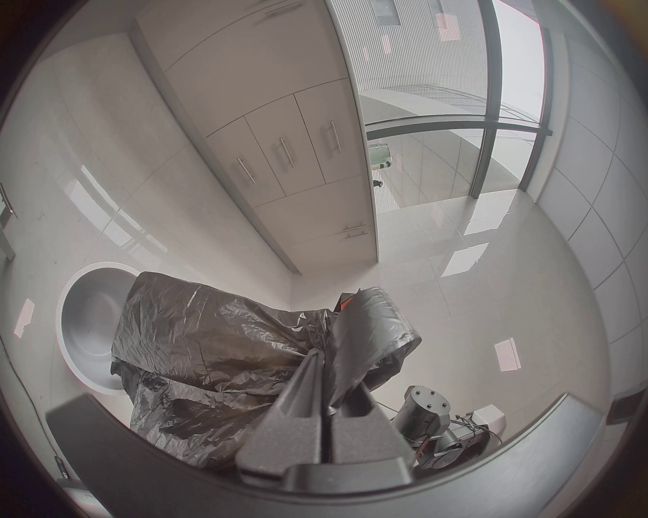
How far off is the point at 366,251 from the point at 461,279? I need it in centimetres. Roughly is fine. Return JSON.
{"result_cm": 77}
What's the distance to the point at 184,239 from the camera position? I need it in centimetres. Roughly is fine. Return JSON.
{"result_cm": 58}
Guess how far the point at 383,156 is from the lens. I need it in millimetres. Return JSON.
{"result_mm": 1028}
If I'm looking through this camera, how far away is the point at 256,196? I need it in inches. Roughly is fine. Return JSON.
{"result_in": 35}
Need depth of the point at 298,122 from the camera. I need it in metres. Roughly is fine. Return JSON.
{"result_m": 0.60}
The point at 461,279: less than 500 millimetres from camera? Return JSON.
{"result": false}
